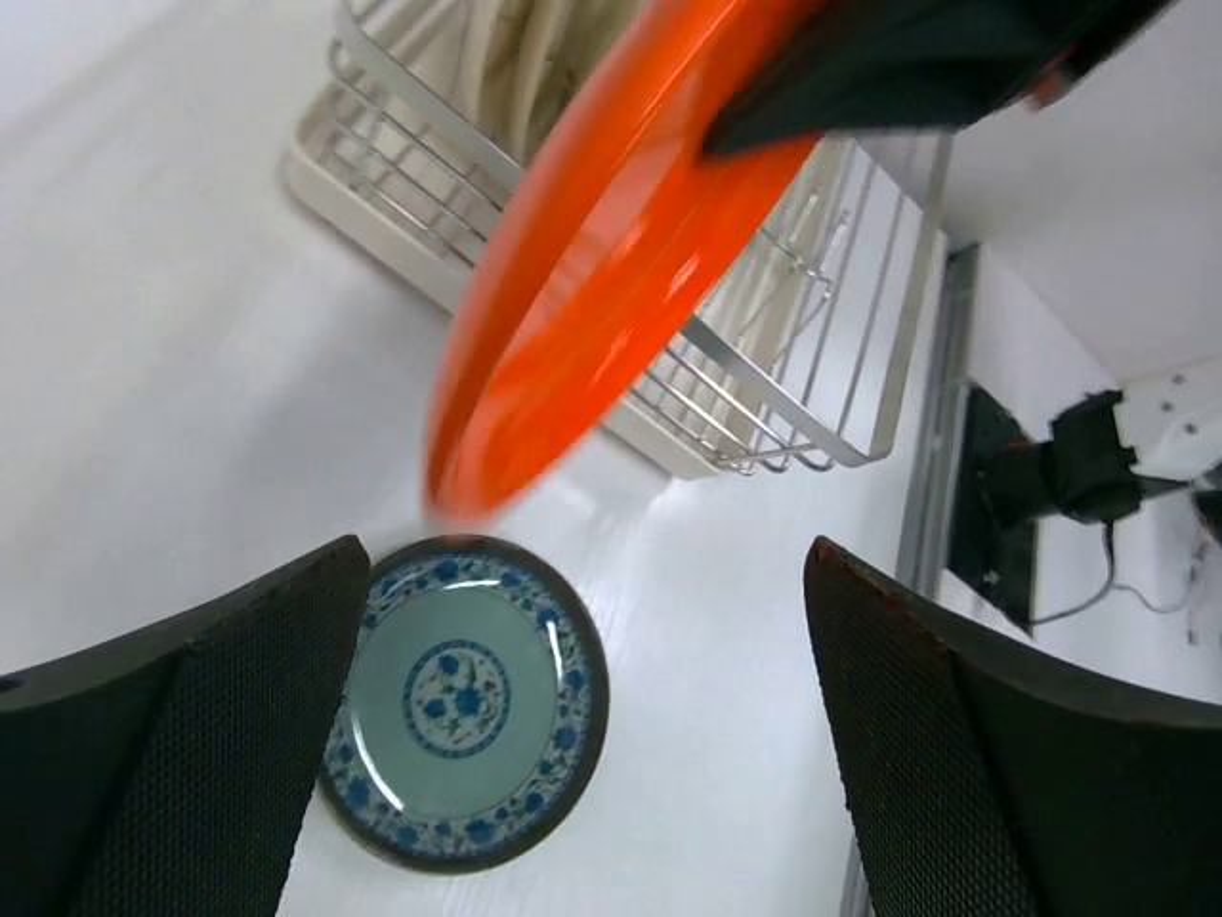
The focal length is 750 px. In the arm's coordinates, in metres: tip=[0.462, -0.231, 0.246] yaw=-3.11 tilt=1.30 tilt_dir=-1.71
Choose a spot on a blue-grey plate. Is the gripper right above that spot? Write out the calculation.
Blue-grey plate: pixel (459, 698)
Going straight down, the gripper lands at: (326, 659)
Gap right in the image ≈ 0.064 m
Gap up in the image ≈ -0.014 m
Image right, in the arm's axes = (cos(yaw), sin(yaw)) = (cos(-3.11), sin(-3.11)) = (-1.000, -0.032)
Image up, in the arm's axes = (-sin(yaw), cos(yaw)) = (0.032, -1.000)
Move = gap right × image right + gap up × image up = 0.064 × (-1.000, -0.032) + (-0.014) × (0.032, -1.000) = (-0.064, 0.012) m
New position = tip + move = (0.462, -0.231) + (-0.064, 0.012) = (0.398, -0.219) m
Distance to move = √((-0.064)² + 0.012²) = 0.065 m
Lined up (within 0.02 m)? 0.065 ≥ 0.02, so no
